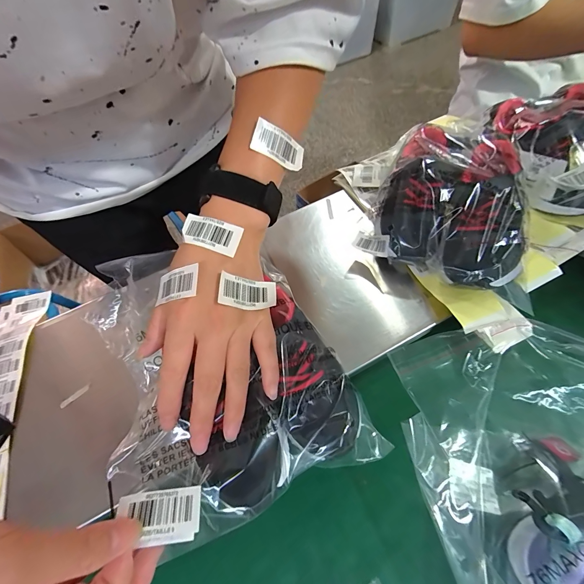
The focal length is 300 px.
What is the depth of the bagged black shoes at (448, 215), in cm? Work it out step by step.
Opposite edges: (351, 185), (520, 186)
Actual size ≈ 19.9 cm
Apparent size = √((520 − 351)² + (186 − 185)²) = 169 px
Depth = focal length × actual size / apparent size = 300 × 19.9 / 169 = 35.3 cm
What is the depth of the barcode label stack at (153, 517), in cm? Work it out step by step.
Opposite edges: (116, 515), (200, 506)
Actual size ≈ 5.3 cm
Apparent size = √((200 − 116)² + (515 − 506)²) = 84 px
Depth = focal length × actual size / apparent size = 300 × 5.3 / 84 = 18.9 cm
